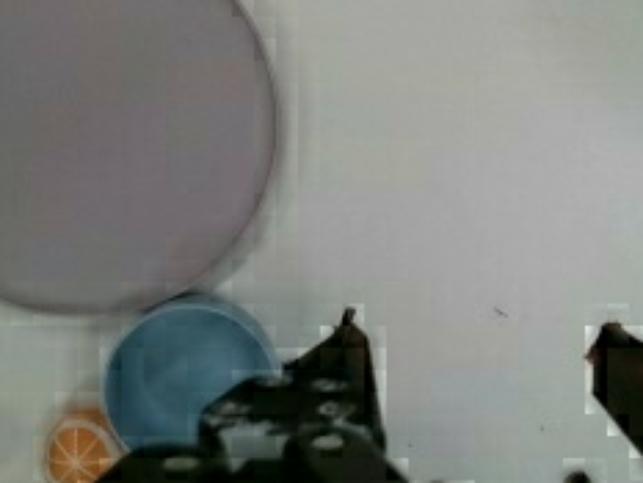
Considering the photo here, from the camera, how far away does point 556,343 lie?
21.21 inches

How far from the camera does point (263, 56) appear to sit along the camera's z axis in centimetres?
52.8

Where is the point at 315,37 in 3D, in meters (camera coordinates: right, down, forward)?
(-0.004, -0.131, 0.538)

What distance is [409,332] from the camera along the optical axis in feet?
1.774

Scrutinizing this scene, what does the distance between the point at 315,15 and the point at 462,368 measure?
0.798 feet

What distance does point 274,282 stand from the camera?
1.779 feet

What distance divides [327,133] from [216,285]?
12.0 centimetres

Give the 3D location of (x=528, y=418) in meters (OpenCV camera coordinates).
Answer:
(0.130, 0.111, 0.541)

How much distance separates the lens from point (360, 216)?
0.539 meters

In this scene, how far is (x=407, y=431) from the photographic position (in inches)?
21.39

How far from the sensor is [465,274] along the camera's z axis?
538 millimetres

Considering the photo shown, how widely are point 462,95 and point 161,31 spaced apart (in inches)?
7.62

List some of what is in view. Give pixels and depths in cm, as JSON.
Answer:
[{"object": "blue cup", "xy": [175, 368], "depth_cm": 53.2}]

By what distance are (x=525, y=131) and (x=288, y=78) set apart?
15.4 cm

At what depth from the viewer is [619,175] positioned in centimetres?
53.5
